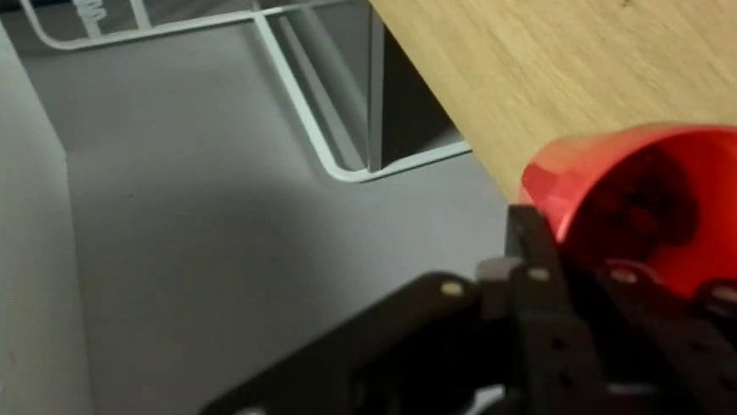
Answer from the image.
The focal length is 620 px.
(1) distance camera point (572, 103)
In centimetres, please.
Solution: Approx. 44.4 centimetres.
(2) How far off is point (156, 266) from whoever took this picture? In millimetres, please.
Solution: Approx. 1204 millimetres.
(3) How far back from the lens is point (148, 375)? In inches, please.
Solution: Approx. 41.5 inches.
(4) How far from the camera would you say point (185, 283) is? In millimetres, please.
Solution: Approx. 1174 millimetres.
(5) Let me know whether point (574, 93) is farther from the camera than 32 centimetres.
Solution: Yes.
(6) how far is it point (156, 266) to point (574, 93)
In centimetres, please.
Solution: Approx. 95.7 centimetres.
